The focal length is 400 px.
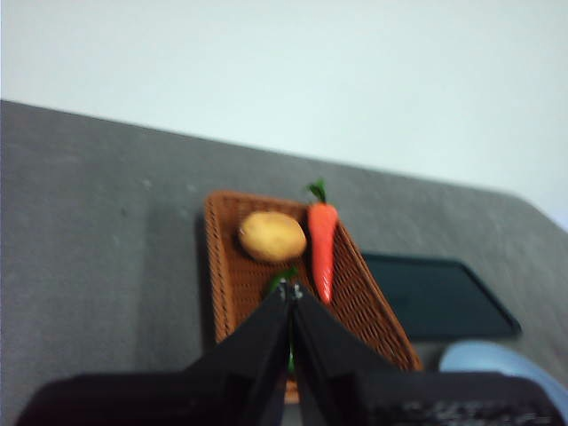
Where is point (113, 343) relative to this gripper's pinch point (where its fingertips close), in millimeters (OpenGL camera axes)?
(-161, -91, -234)

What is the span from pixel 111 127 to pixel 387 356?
1.879ft

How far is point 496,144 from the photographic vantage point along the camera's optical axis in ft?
3.295

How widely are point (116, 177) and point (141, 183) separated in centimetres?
3.4

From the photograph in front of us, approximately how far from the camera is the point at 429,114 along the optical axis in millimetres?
890

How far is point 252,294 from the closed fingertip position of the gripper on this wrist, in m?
0.337

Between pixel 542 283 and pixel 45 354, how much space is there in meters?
0.797

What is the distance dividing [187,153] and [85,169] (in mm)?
180

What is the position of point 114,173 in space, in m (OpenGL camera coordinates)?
(-0.253, 0.058, -0.583)

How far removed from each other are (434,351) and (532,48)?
712 millimetres

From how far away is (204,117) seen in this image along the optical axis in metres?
0.753

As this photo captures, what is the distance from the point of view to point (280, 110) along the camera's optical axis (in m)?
0.787

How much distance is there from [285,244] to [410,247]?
30.6 cm

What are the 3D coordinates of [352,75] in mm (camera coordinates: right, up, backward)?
(120, 267, -783)

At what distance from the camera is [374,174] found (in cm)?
92.7

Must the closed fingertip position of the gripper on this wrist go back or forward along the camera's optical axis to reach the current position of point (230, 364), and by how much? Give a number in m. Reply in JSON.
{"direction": "back", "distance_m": 0.052}

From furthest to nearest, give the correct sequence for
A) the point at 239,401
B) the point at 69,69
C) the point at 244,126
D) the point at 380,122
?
the point at 380,122, the point at 244,126, the point at 69,69, the point at 239,401

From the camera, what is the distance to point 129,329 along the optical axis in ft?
1.263

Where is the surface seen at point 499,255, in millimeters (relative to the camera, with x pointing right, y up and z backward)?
(410, -82, -798)

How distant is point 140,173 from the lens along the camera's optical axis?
23.84 inches

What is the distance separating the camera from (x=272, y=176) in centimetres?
74.7

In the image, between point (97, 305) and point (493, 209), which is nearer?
point (97, 305)

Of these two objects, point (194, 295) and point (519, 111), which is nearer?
point (194, 295)

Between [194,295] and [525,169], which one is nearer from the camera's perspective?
[194,295]

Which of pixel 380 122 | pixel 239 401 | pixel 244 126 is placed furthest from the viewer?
pixel 380 122

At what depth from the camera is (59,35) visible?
609 millimetres

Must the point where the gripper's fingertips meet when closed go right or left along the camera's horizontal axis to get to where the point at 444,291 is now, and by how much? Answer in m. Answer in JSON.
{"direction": "right", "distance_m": 0.232}
